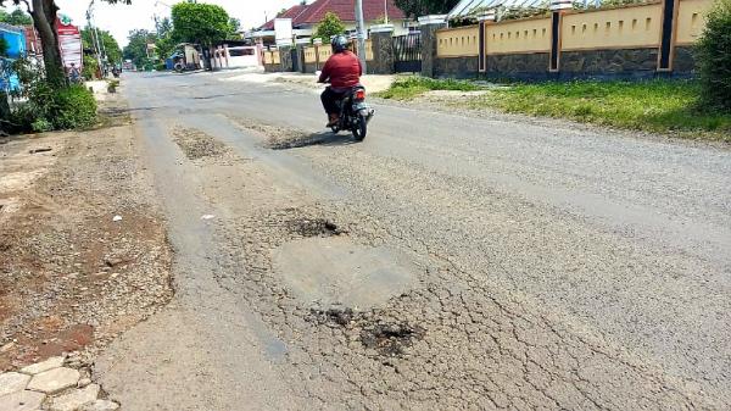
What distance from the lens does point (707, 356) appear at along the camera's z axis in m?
2.87

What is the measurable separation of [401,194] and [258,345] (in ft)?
10.5

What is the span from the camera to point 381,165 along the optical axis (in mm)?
7660

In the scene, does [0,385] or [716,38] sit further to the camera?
[716,38]

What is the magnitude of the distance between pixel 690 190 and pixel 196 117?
497 inches

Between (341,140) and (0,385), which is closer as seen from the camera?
(0,385)

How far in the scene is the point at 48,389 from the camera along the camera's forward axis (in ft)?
9.59

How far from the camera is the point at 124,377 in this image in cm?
300

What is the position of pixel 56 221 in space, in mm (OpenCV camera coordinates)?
(-3260, 167, 5984)

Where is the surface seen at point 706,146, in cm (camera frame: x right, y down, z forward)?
(464, -80, 772)

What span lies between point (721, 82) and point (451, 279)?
328 inches

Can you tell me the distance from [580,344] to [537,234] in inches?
68.6

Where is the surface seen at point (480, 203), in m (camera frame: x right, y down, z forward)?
(1.15, -0.02, 5.65)

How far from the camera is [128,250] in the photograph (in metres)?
4.95

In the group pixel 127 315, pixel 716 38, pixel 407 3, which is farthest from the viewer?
pixel 407 3

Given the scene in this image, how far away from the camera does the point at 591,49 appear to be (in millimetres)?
16469

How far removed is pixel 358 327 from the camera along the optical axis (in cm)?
336

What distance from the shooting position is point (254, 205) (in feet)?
19.8

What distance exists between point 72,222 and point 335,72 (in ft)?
17.1

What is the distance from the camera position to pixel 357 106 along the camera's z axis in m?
9.48

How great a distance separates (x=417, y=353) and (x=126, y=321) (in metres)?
1.90

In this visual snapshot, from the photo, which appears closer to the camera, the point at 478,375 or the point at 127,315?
the point at 478,375

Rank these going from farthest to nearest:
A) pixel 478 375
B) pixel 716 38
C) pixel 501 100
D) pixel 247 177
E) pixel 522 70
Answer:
1. pixel 522 70
2. pixel 501 100
3. pixel 716 38
4. pixel 247 177
5. pixel 478 375
